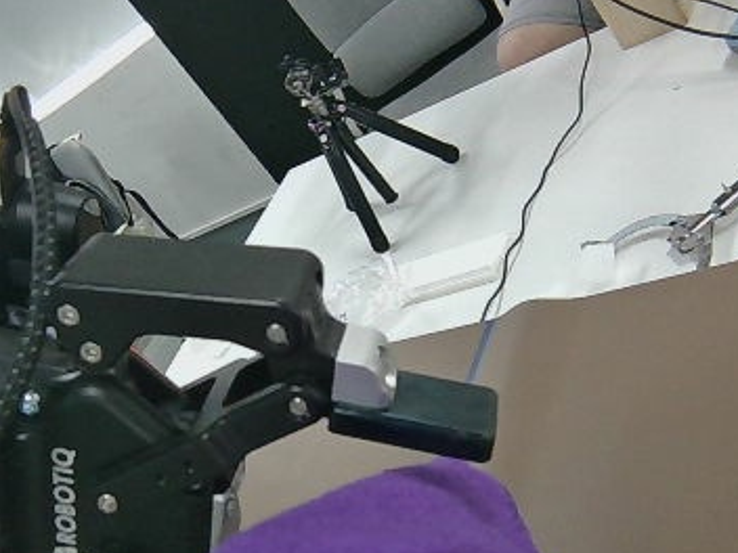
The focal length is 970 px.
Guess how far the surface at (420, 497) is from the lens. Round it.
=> approximately 19 cm
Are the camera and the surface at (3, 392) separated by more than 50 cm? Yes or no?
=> no
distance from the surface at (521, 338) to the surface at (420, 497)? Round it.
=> approximately 68 cm
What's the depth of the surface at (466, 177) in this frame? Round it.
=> approximately 139 cm
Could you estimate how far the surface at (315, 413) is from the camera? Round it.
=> approximately 23 cm
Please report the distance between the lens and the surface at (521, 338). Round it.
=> approximately 87 cm
